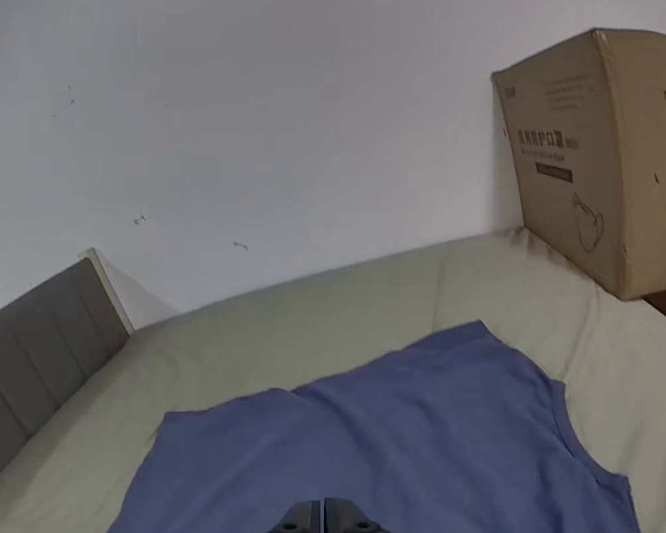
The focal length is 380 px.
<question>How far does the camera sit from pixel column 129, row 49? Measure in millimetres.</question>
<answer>1077 mm.</answer>
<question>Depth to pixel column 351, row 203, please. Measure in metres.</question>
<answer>1.204 m.</answer>
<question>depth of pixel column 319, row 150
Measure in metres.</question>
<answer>1.162 m.</answer>
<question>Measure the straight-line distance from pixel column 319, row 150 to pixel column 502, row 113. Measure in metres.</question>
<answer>0.579 m.</answer>
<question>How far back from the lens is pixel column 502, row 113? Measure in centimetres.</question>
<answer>106.8 cm.</answer>
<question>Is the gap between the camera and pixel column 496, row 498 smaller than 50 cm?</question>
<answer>Yep.</answer>
